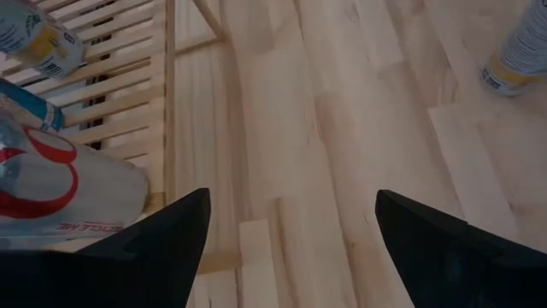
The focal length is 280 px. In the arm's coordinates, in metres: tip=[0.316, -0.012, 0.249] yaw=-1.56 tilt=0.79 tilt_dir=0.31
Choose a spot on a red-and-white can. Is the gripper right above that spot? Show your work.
Red-and-white can: pixel (60, 188)
Spot straight below the gripper: (345, 251)
Error right in the picture: about -0.138 m
Error up in the picture: about 0.019 m
Picture right, in the arm's axes = (cos(yaw), sin(yaw)) = (cos(-1.56), sin(-1.56)) = (0.011, -1.000)
Picture up, in the arm's axes = (-sin(yaw), cos(yaw)) = (1.000, 0.011)
Move = error right * picture right + error up * picture up = -0.138 * (0.011, -1.000) + 0.019 * (1.000, 0.011) = (0.017, 0.138) m
Target = tip + move = (0.316, -0.012) + (0.017, 0.138) = (0.333, 0.126) m
Length of the move = sqrt(0.017^2 + 0.138^2) = 0.139 m
Lined up (within 0.02 m)? 0.139 >= 0.02, so no
